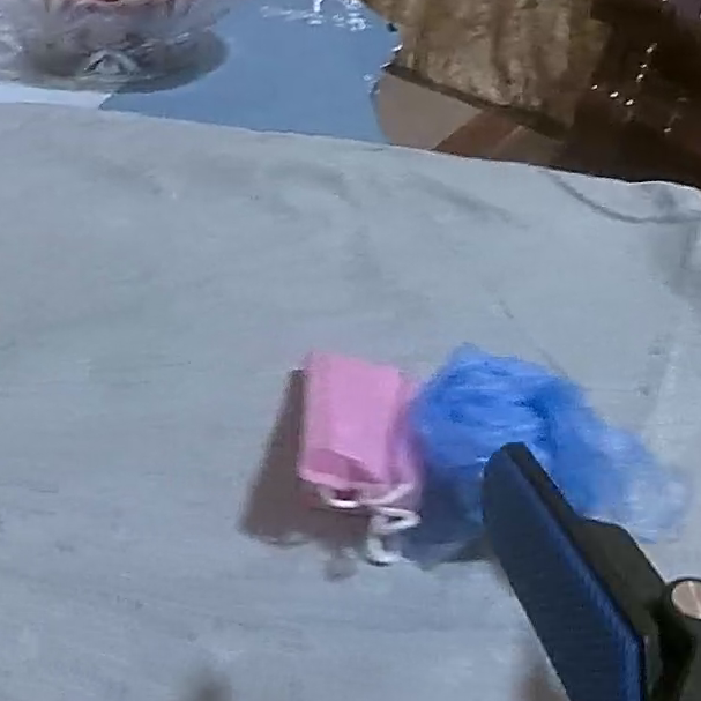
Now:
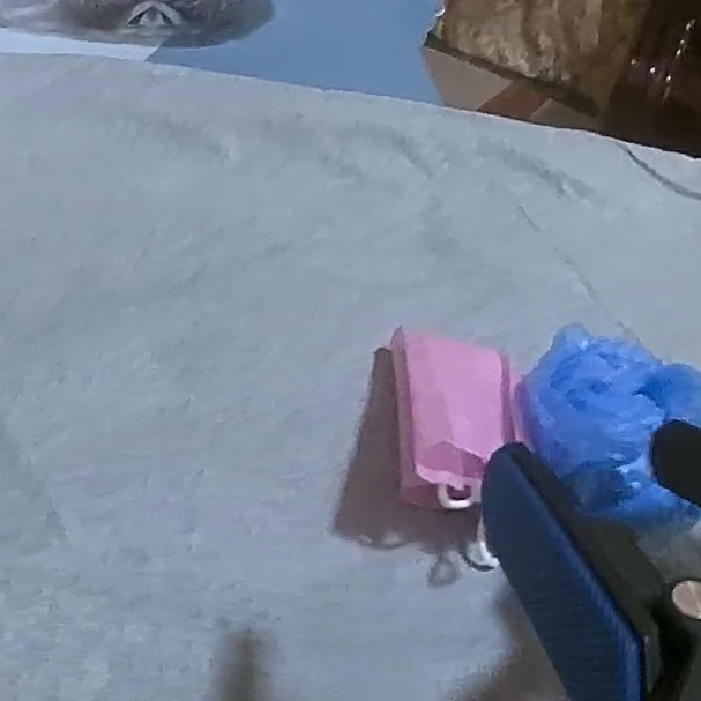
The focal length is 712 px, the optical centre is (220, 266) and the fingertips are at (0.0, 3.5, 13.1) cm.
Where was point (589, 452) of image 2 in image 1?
[462, 457]
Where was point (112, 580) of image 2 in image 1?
[45, 569]
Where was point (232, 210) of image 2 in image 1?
[170, 244]
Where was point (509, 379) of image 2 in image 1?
[404, 394]
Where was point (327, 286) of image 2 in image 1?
[254, 312]
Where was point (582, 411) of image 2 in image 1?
[457, 421]
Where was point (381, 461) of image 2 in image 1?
[287, 468]
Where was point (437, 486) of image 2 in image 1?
[319, 488]
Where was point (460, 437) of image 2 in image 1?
[342, 444]
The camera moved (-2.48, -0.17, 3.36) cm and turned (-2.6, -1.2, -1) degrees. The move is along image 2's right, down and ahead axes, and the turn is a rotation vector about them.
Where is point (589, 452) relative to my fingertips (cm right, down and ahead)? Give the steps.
Match in image 1: (462, 457)
Lens distortion: too large to triangulate
Depth by eye ≈ 18.0 cm
Right of the camera ≈ 10.6 cm
Down from the camera ≈ 5.4 cm
Offset = (right, down, depth) - fingertips = (10.6, 5.4, 18.0) - (0.0, 3.5, 13.1) = (10.6, 1.9, 4.9) cm
Between the fingers? no
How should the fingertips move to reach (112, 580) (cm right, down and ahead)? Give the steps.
Match in image 1: (45, 569)
Lens distortion: too large to triangulate
Depth by eye ≈ 19.4 cm
Right of the camera ≈ -3.2 cm
Down from the camera ≈ 9.3 cm
Offset = (right, down, depth) - fingertips = (-3.2, 9.3, 19.4) - (0.0, 3.5, 13.1) = (-3.2, 5.8, 6.3) cm
Between the fingers? no
